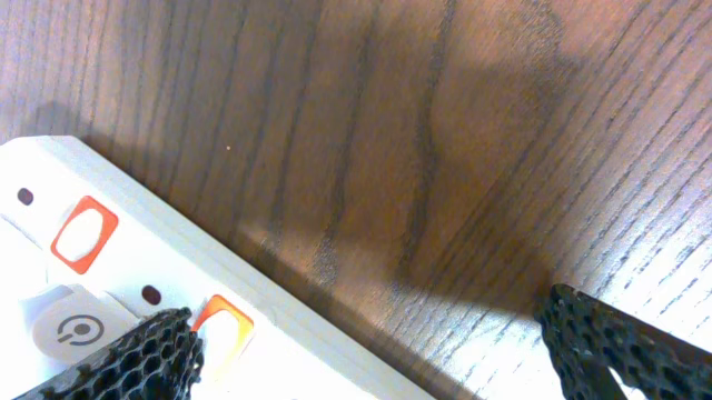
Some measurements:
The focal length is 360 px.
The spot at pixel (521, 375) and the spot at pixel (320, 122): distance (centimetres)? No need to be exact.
About 9 centimetres apart.
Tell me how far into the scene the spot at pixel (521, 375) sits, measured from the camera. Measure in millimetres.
Maybe 103 millimetres.
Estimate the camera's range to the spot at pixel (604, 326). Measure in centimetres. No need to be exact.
Roughly 7 centimetres from the viewpoint.
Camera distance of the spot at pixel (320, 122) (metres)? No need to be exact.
Depth: 0.11 metres.
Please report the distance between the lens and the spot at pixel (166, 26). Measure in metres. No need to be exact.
0.12 metres.
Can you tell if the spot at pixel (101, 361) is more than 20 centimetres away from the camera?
No.
